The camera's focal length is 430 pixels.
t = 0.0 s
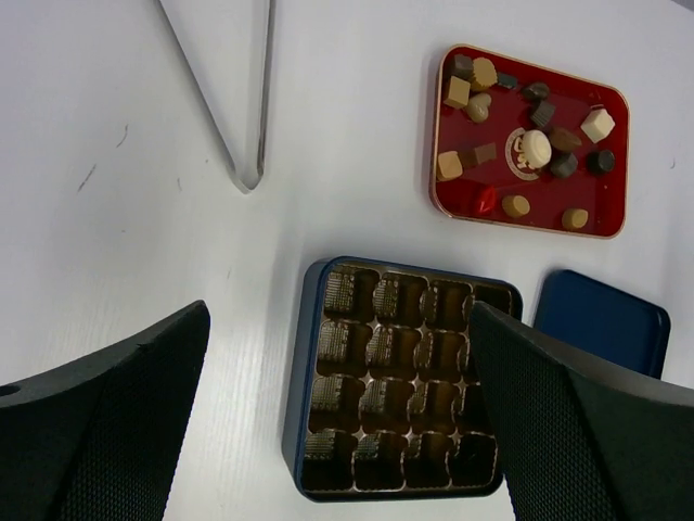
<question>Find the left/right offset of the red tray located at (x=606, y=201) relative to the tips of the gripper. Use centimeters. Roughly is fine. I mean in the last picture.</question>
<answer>30 centimeters right</answer>
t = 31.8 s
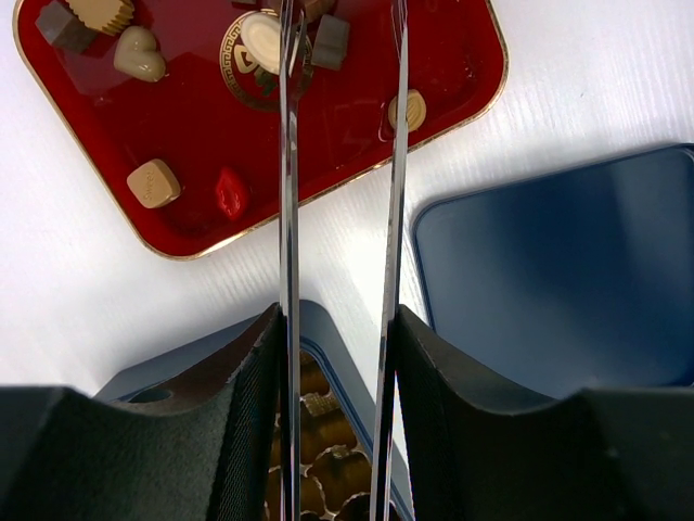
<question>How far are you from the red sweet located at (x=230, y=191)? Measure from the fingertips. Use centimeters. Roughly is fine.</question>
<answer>14 centimeters</answer>
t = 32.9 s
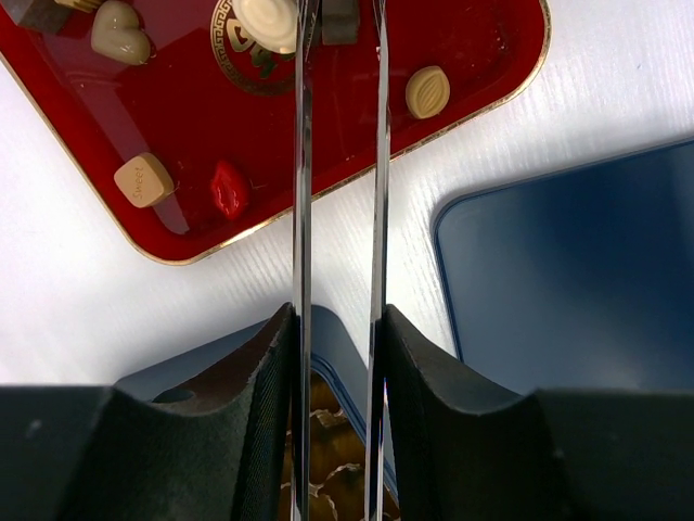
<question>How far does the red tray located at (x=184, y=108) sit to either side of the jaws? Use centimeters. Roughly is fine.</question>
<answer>8 centimeters left</answer>
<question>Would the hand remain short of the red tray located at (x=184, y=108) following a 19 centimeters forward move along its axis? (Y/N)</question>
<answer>N</answer>
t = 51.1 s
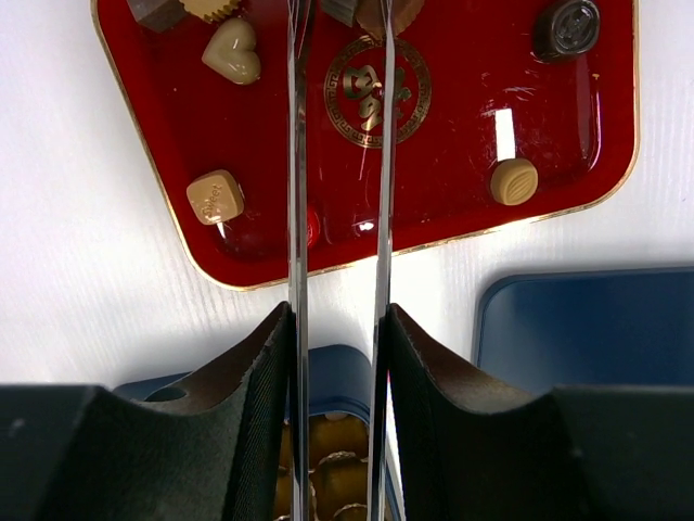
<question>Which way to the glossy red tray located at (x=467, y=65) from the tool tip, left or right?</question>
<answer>right</answer>
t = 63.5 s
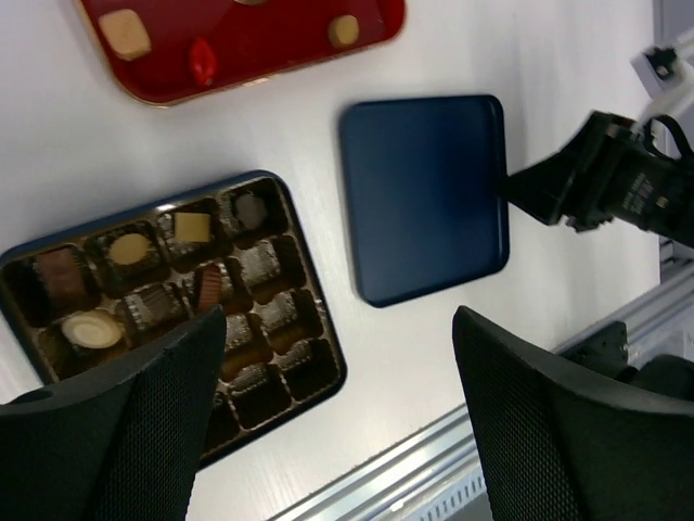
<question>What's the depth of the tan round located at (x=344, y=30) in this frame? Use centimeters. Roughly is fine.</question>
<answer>34 centimeters</answer>
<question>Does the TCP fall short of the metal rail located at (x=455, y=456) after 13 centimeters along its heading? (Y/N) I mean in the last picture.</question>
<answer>N</answer>
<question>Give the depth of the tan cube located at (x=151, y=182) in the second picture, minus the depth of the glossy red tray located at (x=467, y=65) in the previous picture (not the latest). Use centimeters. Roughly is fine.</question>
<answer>5 centimeters</answer>
